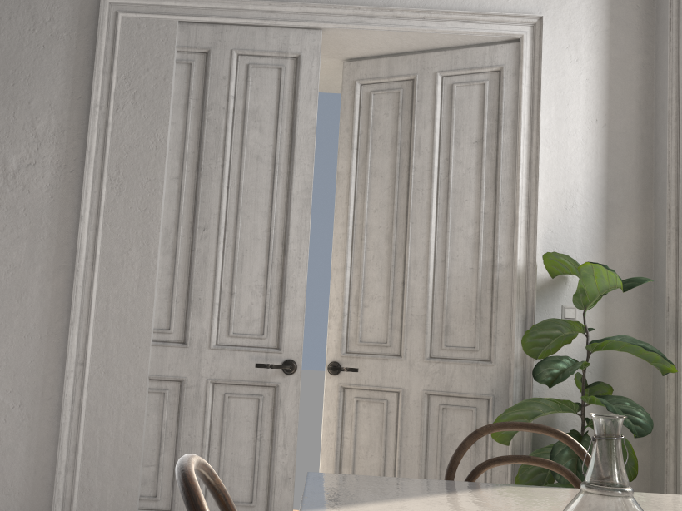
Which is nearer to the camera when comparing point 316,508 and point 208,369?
point 316,508

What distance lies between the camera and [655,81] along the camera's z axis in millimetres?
3999

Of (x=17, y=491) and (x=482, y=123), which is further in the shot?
(x=482, y=123)

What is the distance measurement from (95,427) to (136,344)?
468 millimetres

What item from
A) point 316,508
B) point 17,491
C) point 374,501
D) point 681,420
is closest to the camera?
point 316,508

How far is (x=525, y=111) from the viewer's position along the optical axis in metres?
3.97

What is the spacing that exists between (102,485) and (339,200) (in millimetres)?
2008

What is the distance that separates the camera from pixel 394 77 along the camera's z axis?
429cm

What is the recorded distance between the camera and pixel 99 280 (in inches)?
151

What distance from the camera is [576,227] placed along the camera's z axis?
390 cm

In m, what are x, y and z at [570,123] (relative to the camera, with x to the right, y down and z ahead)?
(1.22, -0.70, 3.97)

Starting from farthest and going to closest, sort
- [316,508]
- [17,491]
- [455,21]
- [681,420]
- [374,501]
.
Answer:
[455,21] → [17,491] → [681,420] → [374,501] → [316,508]

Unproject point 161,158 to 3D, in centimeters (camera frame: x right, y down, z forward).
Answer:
(-95, -52, 392)

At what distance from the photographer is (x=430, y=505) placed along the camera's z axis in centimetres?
145

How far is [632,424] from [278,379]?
1.69m

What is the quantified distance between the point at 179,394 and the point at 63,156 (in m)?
1.41

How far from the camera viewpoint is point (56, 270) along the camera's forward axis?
151 inches

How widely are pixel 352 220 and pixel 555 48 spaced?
1.44m

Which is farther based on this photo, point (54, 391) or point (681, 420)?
point (54, 391)

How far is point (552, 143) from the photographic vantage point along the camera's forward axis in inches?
156

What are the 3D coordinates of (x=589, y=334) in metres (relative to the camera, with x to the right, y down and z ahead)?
(1.28, 0.41, 3.82)

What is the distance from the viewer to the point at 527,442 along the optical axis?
372 centimetres

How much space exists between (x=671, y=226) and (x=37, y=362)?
3.25m
